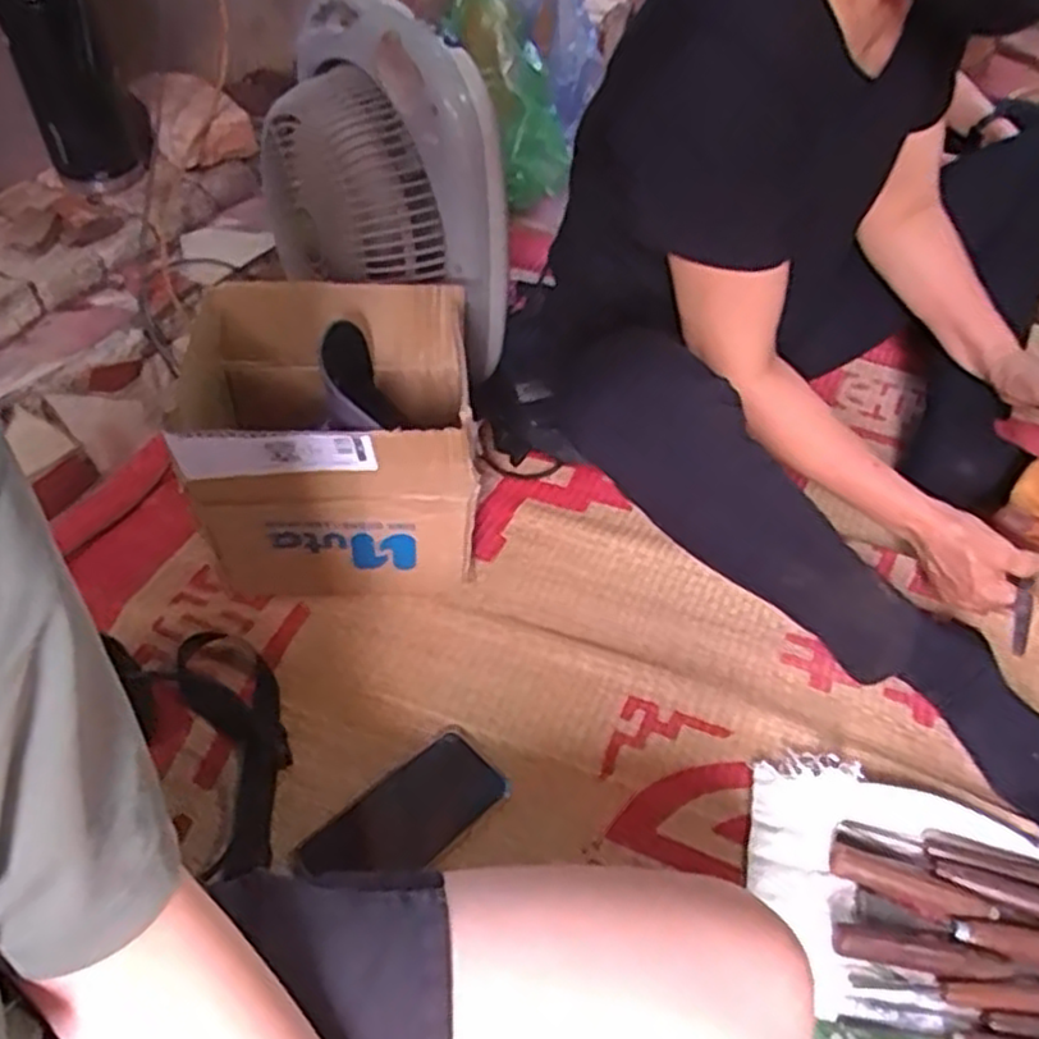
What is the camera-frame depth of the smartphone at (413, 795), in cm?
67.6
